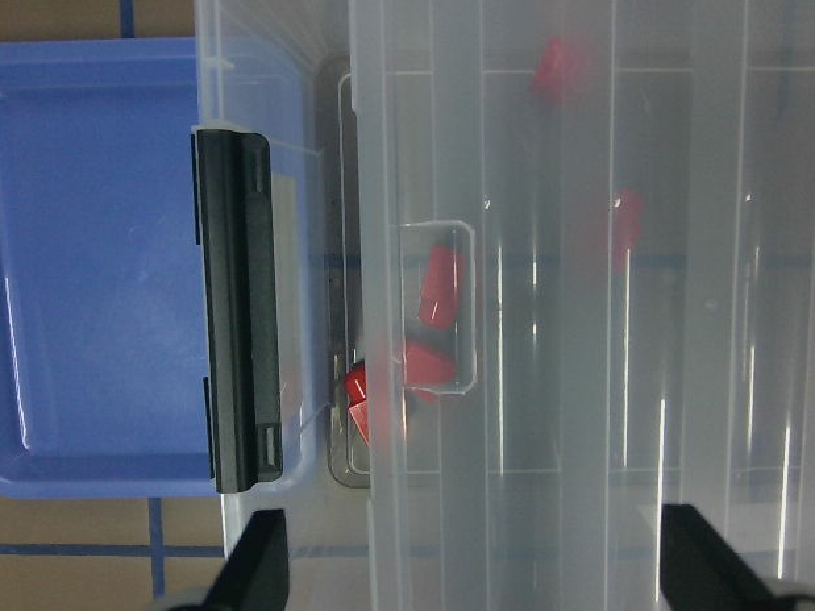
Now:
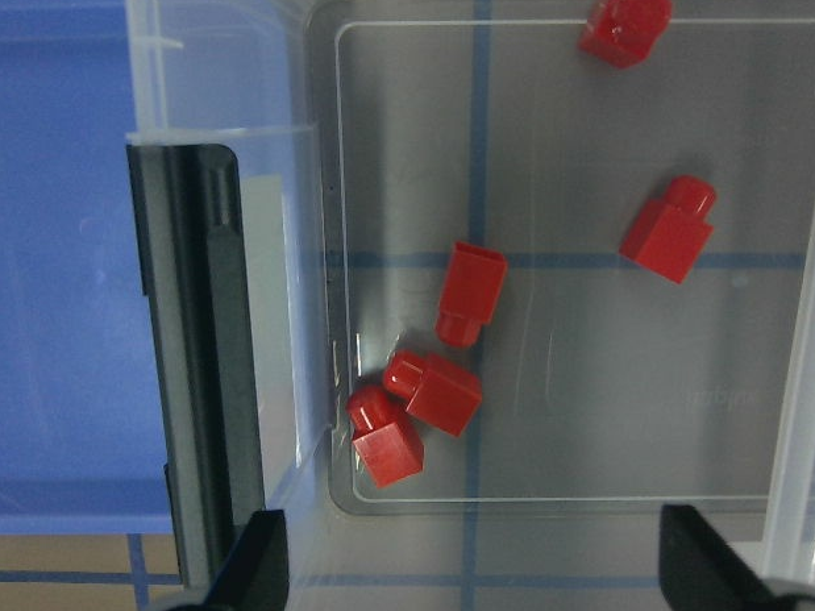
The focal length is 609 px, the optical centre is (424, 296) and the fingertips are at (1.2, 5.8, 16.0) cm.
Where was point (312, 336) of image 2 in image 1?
[316, 318]
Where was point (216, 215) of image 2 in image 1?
[253, 184]
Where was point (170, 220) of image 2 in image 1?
[222, 181]
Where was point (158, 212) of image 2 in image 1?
[214, 175]
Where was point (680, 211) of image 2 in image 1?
[608, 217]
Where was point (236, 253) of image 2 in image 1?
[266, 213]
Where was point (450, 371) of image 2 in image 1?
[429, 348]
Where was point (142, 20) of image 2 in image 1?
[209, 46]
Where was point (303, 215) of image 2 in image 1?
[310, 218]
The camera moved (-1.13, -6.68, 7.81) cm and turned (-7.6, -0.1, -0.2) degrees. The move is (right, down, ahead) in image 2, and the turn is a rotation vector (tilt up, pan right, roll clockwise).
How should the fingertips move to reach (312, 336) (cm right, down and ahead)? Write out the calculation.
In image 1: (316, 318)
Lens distortion: small
Corrected for the turn = (316, 318) rotated by (7.6, 0.1, 0.2) degrees = (317, 237)
Shift in y = 237 - 336 = -99 px
Pixels from centre = 237 - 296 = -59 px
Depth = (focal length × move down - pixels from centre × move ahead) / shift = (609 × (-6.68) - (-59) × 7.81) / (-99) = (-4068.12 - (-460.79)) / (-99) = -3607.33 / (-99) = 36.4 cm
Right of the camera = (x - centre x) × depth / focal length = (312 - 424) × 36.4 / 609 = -6.7 cm
Down from the camera = (y - centre y) × depth / focal length = (336 - 296) × 36.4 / 609 = 2.4 cm
From the fingertips = (right, down, depth) - fingertips = (-6.7, 2.4, 36.4) - (1.2, 5.8, 16.0) = (-7.9, -3.4, 20.4) cm
Between the fingers? no
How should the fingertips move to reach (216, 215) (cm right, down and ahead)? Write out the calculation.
In image 1: (253, 184)
Lens distortion: small
Corrected for the turn = (253, 184) rotated by (7.6, 0.1, 0.2) degrees = (249, 97)
Shift in y = 97 - 215 = -118 px
Pixels from centre = 97 - 296 = -199 px
Depth = (focal length × move down - pixels from centre × move ahead) / shift = (609 × (-6.68) - (-199) × 7.81) / (-118) = (-4068.12 - (-1554.19)) / (-118) = -2513.93 / (-118) = 21.3 cm
Right of the camera = (x - centre x) × depth / focal length = (216 - 424) × 21.3 / 609 = -7.3 cm
Down from the camera = (y - centre y) × depth / focal length = (215 - 296) × 21.3 / 609 = -2.8 cm
From the fingertips = (right, down, depth) - fingertips = (-7.3, -2.8, 21.3) - (1.2, 5.8, 16.0) = (-8.5, -8.6, 5.3) cm
Between the fingers? no
